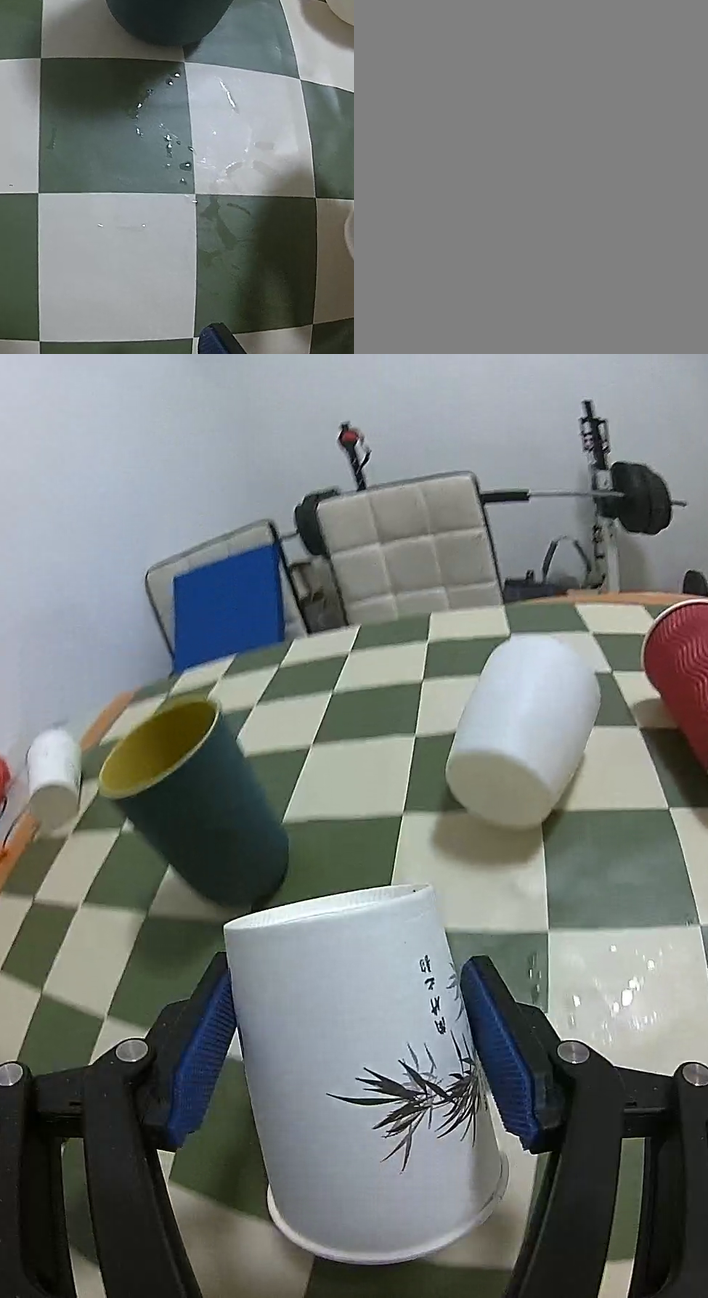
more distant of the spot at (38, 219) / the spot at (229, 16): spot at (229, 16)
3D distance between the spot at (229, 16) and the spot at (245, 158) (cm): 9.5
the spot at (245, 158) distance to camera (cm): 20.1
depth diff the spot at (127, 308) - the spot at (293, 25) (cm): -6.4
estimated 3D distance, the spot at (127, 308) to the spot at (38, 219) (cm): 6.4
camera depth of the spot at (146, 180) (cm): 18.3
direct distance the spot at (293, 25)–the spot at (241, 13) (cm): 4.2
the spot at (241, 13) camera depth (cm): 22.1
